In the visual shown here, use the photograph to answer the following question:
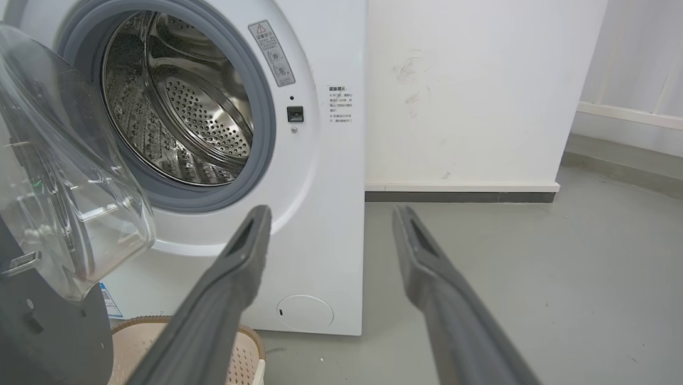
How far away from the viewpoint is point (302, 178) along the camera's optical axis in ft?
1.58

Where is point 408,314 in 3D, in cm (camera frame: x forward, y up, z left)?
(72.2, -28.4, -15.4)

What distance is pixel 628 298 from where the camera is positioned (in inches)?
29.53

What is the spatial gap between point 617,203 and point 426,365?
100.6cm

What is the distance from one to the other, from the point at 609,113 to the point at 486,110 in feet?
2.93

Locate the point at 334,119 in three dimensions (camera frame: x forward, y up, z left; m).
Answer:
(0.419, 0.097, 0.010)

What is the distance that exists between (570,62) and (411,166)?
21.42 inches

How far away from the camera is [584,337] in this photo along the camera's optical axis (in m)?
0.66

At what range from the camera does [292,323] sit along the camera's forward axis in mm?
632

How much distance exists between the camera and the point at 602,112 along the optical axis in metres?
1.46

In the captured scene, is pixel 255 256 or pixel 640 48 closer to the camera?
pixel 255 256

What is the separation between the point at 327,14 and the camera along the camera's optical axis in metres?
0.36

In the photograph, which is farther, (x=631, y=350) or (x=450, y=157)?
(x=450, y=157)

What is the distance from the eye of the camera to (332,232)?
51.1 centimetres

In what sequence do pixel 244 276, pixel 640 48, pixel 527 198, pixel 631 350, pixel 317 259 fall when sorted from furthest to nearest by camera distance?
1. pixel 640 48
2. pixel 527 198
3. pixel 631 350
4. pixel 317 259
5. pixel 244 276

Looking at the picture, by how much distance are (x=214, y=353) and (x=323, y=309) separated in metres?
0.57

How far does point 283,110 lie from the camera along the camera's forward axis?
437 mm

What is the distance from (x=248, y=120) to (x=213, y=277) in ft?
2.57

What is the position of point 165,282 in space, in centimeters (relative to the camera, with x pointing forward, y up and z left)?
(59.4, -17.9, 35.0)

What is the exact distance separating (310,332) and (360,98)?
1.715ft

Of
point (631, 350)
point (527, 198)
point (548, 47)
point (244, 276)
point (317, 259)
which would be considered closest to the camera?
point (244, 276)

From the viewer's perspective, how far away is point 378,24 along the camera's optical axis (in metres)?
0.90

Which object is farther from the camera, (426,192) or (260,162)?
(426,192)
